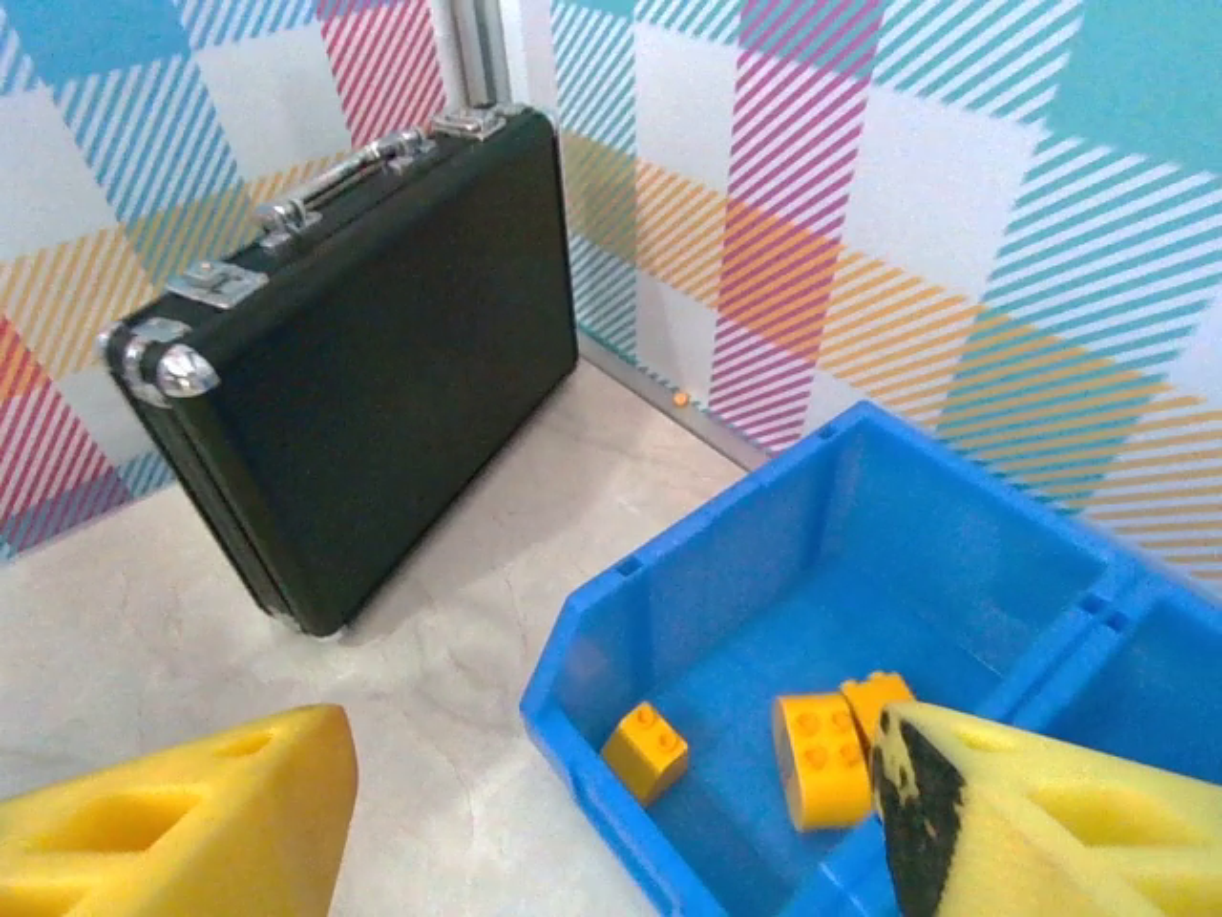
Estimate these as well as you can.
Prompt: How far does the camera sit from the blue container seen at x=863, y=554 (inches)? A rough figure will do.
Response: 18 in

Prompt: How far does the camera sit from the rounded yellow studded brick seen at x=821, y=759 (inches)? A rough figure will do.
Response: 13 in

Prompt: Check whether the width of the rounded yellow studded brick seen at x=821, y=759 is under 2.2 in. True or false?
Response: true

